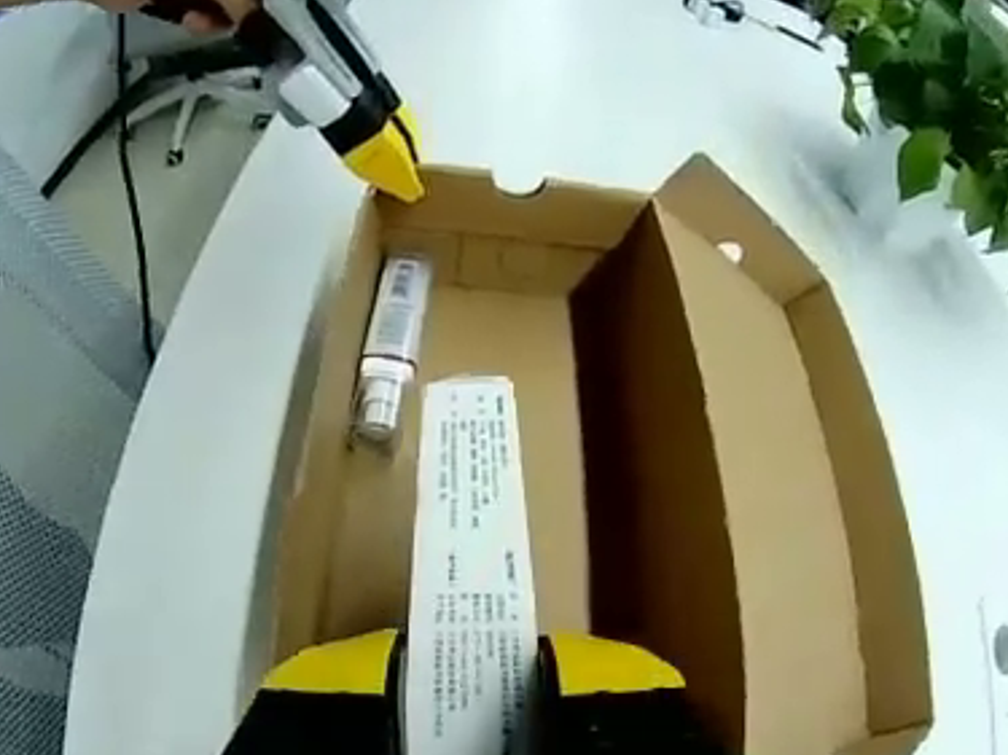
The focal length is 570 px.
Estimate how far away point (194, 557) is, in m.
0.24
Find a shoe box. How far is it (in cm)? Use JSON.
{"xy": [770, 479], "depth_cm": 22.8}
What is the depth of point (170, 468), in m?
0.27
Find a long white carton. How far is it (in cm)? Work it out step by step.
Position in the image: (474, 581)
Opposite edges: (409, 597), (536, 597)
Size in pixels = 536 - 409 = 127 px
Real size ~ 2.6 cm
Distance from the camera = focal length * real size / size in pixels = 570 * 2.6 / 127 = 11.7 cm
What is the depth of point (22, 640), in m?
0.21
